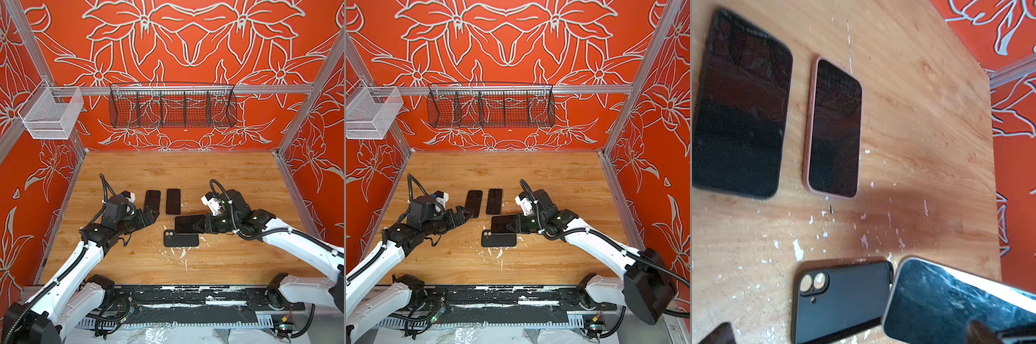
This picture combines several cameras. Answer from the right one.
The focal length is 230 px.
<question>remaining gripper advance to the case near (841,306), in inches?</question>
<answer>Around 5.0 in.</answer>
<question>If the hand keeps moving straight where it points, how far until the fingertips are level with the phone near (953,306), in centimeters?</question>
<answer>Around 7.7 cm.</answer>
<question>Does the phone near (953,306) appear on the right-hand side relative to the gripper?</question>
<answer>Yes.</answer>
